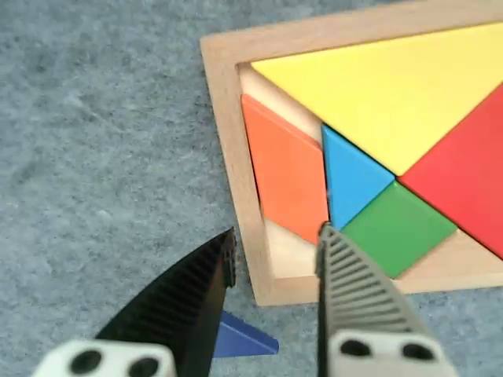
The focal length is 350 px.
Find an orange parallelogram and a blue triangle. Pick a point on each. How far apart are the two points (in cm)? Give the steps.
Orange parallelogram: at (287, 177), depth ≈ 13.5 cm
Blue triangle: at (354, 177), depth ≈ 13.2 cm
Gap in the image plane ≈ 2.5 cm
Depth gap = 13.5 - 13.2 = 0.3 cm
Total distance = √(gap in the image plane² + depth gap²) = √(2.5² + 0.3²) = 2.5 cm
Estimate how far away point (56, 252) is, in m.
0.170
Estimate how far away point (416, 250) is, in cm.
14.8
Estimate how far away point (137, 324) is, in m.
0.085
